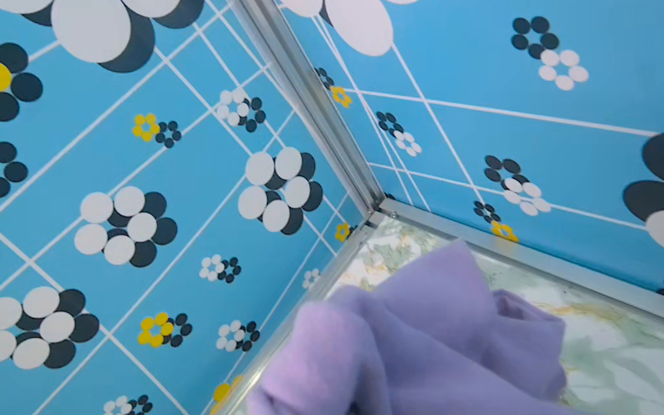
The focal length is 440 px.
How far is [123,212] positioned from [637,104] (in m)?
0.53

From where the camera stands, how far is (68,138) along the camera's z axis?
1.521 ft

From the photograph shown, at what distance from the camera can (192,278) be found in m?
0.61

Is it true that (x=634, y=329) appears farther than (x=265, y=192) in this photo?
No

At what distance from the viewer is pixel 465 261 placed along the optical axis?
13.2cm

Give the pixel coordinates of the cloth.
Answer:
[466, 410]

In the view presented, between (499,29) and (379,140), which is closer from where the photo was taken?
(499,29)

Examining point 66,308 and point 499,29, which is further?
point 66,308

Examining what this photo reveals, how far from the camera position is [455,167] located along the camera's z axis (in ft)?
1.81

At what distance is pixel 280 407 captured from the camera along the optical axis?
85mm

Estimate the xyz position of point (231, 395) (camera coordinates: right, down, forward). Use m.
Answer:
(-0.152, 0.262, 0.664)

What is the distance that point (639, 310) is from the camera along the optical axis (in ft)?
1.47

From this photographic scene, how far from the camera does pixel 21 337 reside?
1.599 ft

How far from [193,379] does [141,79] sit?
411 millimetres

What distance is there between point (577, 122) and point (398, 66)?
18.4cm

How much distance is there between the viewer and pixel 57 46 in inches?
17.06

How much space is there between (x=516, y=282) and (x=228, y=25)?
1.501 feet

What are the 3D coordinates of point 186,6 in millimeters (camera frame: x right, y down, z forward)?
(-175, -229, 505)
